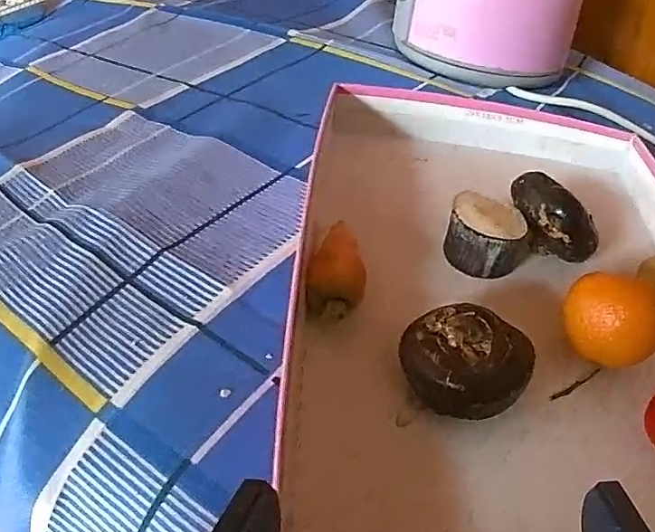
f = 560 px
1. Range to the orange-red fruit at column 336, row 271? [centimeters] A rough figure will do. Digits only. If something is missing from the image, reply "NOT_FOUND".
20
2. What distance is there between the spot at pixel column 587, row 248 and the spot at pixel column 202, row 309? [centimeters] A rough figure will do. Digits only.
16
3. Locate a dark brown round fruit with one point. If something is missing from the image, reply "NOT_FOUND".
column 466, row 360
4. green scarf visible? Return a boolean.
False
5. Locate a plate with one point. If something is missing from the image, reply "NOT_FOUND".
NOT_FOUND
